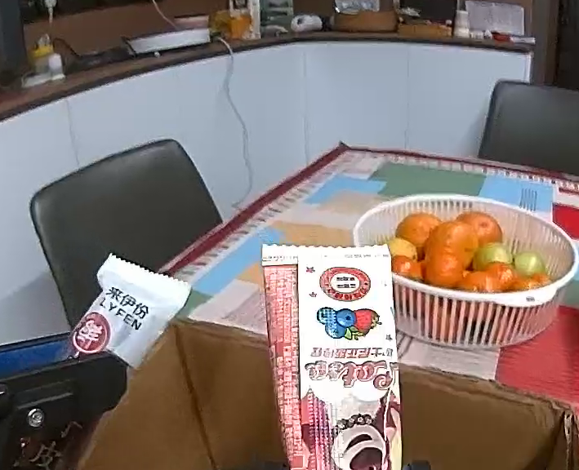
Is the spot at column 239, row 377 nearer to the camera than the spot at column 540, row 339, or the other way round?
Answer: the spot at column 239, row 377
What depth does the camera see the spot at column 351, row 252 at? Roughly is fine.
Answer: 0.14 metres
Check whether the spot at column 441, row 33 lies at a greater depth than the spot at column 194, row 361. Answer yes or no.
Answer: yes
